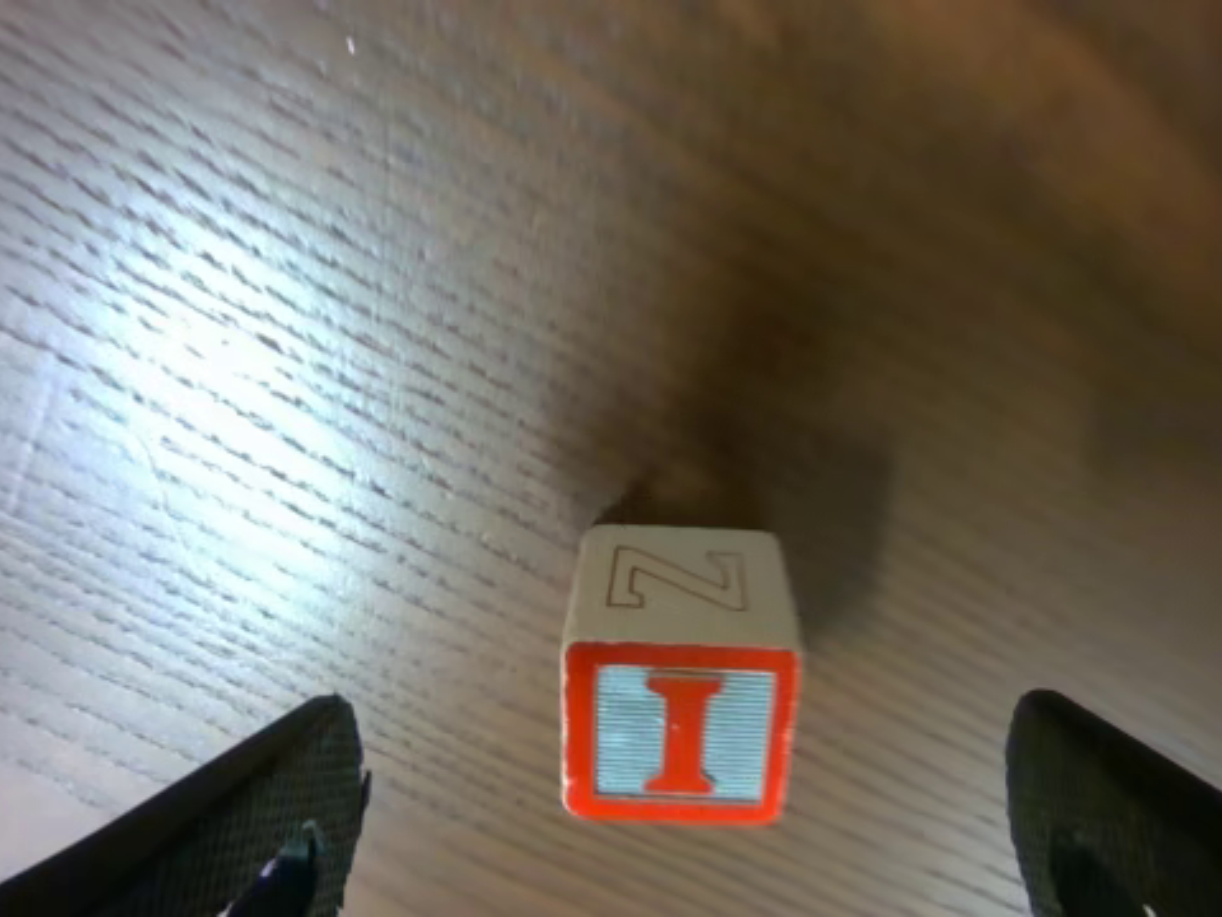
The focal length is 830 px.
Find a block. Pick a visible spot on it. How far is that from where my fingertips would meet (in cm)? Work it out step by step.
Where the fingertips would meet: pixel (670, 757), depth ~ 9.5 cm
Block: pixel (683, 615), depth ~ 10.7 cm
Ahead = object depth - fingertip depth = 10.7 - 9.5 = 1.2 cm
Right of the fingertips ~ 0.2 cm
Down from the fingertips ~ -1.4 cm
Total distance = sqrt(ahead**2 + right**2 + down**2) = sqrt(1.2**2 + 0.2**2 + (-1.4)**2) = 1.9 cm
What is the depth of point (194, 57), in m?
0.10
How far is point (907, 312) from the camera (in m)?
0.12
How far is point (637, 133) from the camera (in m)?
0.11
